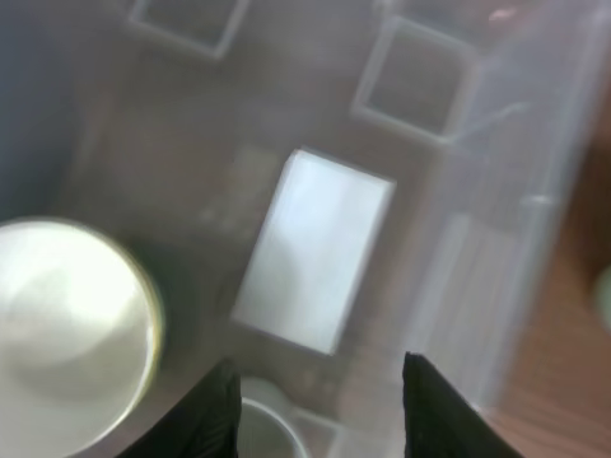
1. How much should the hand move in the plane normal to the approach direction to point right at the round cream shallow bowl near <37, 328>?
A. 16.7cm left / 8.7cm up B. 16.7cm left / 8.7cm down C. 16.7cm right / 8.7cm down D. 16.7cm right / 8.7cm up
B
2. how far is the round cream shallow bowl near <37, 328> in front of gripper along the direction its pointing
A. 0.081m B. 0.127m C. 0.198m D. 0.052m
B
